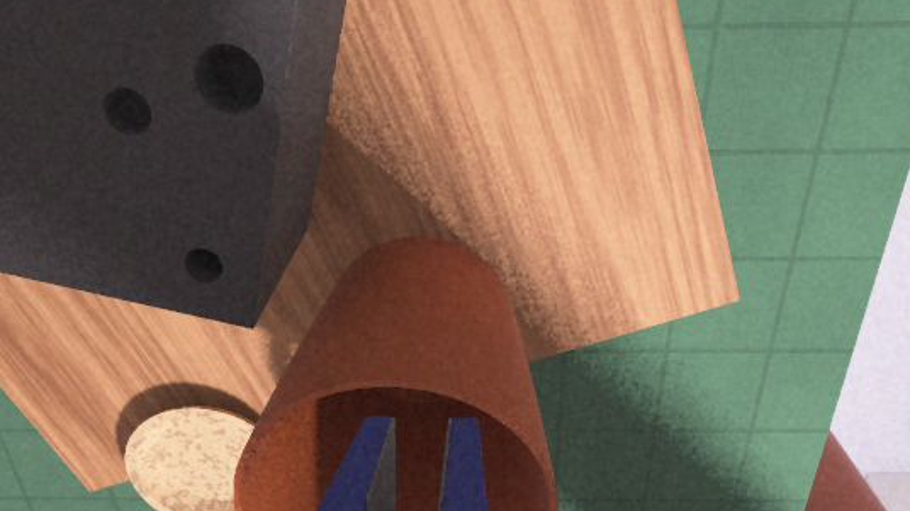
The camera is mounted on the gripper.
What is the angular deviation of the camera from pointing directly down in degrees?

26 deg.

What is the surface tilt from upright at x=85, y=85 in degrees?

90 deg.

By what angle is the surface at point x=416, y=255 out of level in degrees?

85 deg.

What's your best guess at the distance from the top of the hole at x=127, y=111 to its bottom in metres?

0.01m.

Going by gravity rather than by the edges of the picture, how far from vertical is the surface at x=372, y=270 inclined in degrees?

5 deg.

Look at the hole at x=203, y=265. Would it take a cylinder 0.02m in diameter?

Nope.

